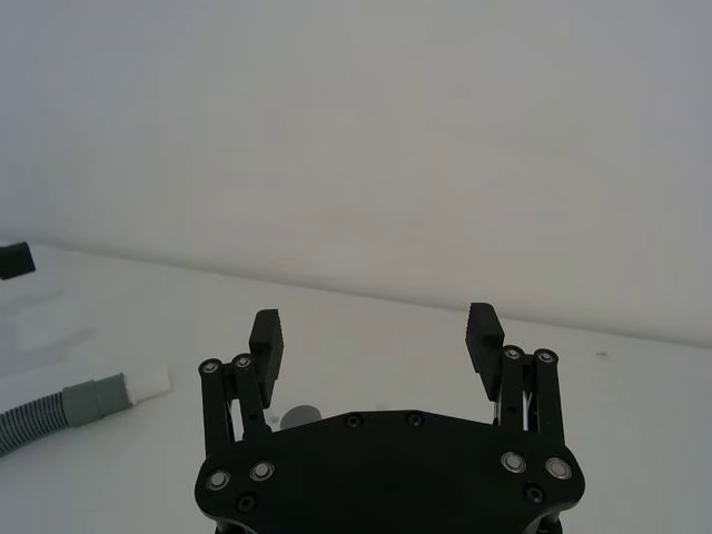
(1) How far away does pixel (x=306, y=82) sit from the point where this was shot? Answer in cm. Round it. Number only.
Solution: 37
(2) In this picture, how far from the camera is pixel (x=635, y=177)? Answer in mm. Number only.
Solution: 342
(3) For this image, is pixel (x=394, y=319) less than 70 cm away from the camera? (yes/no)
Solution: Yes
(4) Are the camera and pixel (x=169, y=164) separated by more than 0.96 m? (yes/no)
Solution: No
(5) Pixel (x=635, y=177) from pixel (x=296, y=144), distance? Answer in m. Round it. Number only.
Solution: 0.28
